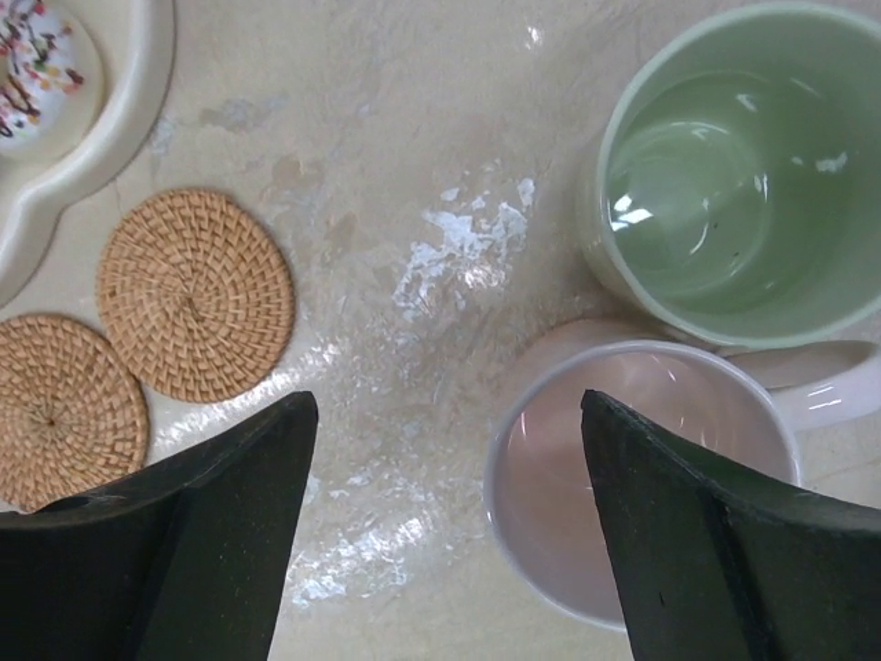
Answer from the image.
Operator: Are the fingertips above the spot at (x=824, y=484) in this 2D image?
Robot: Yes
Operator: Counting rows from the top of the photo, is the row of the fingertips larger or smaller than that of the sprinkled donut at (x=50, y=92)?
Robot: Larger
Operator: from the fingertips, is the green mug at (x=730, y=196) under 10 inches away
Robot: Yes
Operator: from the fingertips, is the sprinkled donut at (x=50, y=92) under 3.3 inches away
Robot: No
